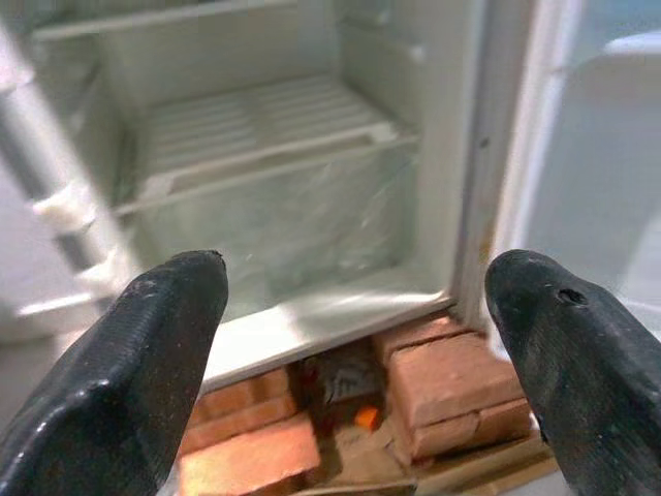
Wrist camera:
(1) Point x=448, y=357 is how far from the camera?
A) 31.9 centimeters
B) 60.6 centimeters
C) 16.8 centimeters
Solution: B
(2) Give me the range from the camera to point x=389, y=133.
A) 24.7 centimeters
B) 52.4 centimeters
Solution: B
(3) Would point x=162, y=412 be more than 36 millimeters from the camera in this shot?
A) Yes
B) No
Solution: A
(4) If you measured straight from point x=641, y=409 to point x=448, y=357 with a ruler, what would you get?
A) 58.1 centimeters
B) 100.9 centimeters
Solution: A
